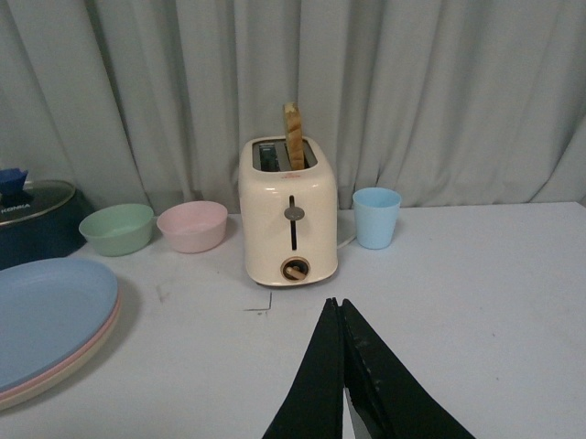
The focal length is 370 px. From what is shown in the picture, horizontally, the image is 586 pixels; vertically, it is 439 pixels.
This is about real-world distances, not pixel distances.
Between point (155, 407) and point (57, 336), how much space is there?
0.559 feet

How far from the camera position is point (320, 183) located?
458 mm

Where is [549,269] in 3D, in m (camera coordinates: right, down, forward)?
(0.390, 0.069, 0.549)

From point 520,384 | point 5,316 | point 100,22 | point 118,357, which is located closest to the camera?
point 520,384

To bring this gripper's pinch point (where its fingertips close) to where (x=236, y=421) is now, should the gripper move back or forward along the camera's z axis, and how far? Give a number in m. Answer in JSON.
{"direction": "forward", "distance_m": 0.247}

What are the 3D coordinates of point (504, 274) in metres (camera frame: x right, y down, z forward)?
(0.316, 0.076, 0.541)

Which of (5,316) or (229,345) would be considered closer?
(229,345)

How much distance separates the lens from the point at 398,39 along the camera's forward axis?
21.35 inches

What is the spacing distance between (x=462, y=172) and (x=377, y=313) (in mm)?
362

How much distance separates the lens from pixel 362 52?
569 mm

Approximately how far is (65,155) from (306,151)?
420 millimetres

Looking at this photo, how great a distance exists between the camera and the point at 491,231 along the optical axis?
2.105 ft

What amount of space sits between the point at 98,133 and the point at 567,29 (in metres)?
0.751

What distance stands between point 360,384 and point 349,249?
1.764 feet

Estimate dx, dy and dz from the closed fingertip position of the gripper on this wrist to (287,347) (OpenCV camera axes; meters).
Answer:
(-0.015, 0.121, 0.324)

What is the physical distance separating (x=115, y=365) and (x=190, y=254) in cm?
22.3

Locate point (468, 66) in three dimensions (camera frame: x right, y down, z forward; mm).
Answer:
(282, -255, 583)

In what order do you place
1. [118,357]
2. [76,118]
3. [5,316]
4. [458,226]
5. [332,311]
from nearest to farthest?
[332,311], [118,357], [5,316], [76,118], [458,226]

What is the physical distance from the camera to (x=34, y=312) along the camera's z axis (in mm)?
475

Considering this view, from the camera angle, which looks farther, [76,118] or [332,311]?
[76,118]

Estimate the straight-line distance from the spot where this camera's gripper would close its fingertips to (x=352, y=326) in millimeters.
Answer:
17

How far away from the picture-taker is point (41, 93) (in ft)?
1.859

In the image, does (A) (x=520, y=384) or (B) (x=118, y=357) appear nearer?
(A) (x=520, y=384)

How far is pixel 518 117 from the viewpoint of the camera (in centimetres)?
61.8

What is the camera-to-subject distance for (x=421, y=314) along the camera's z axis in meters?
0.474

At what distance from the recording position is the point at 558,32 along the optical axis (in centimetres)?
54.7

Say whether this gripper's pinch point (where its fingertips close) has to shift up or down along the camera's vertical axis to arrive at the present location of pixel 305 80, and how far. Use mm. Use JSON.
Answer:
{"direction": "up", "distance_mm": 246}
